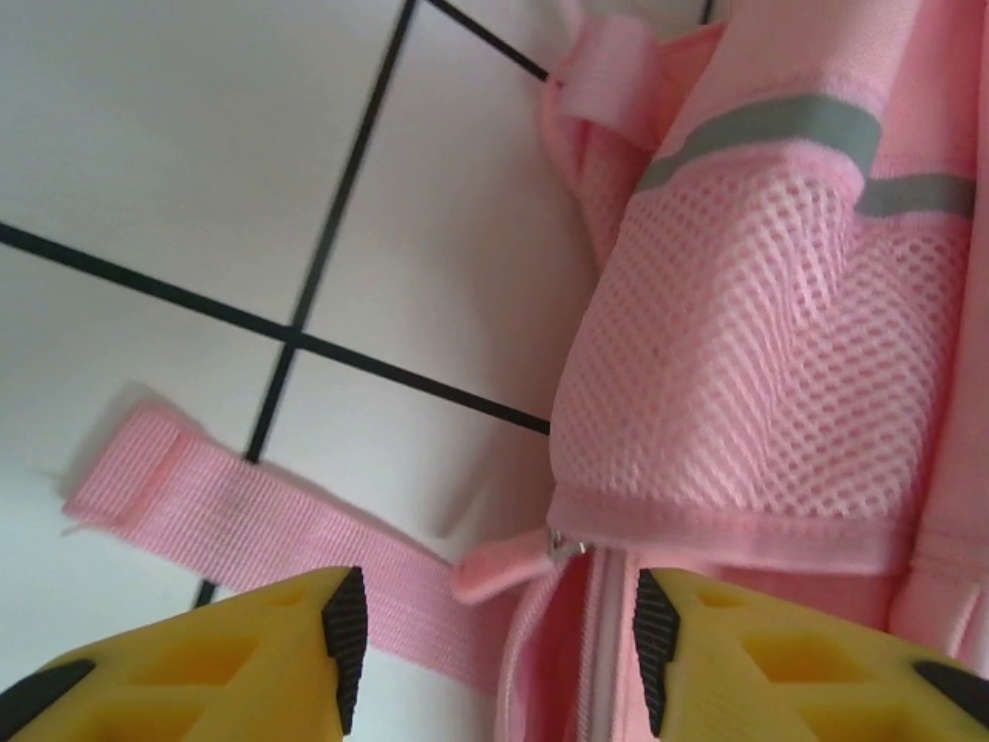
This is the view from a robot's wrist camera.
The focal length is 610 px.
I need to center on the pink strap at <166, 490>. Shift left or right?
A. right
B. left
B
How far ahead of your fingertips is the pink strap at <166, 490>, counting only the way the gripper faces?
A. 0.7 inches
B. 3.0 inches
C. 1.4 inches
C
